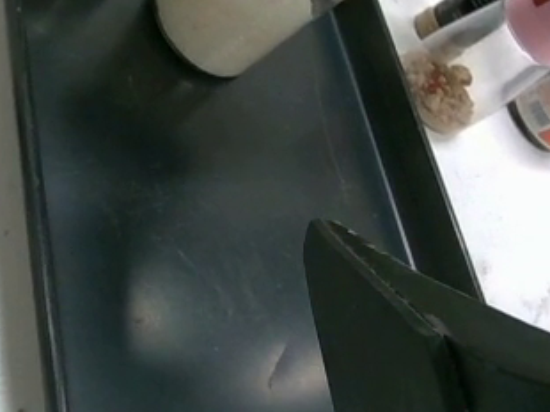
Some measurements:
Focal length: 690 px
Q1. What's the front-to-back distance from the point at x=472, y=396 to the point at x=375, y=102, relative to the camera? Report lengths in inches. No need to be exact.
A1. 13 inches

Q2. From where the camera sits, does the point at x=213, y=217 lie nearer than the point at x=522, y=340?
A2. no

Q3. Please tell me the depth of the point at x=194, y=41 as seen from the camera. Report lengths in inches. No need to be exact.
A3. 13 inches

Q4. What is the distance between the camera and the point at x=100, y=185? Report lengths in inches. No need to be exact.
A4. 11 inches

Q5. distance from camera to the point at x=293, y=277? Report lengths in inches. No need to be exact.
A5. 13 inches

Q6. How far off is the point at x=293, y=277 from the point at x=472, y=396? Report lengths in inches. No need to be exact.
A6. 10 inches

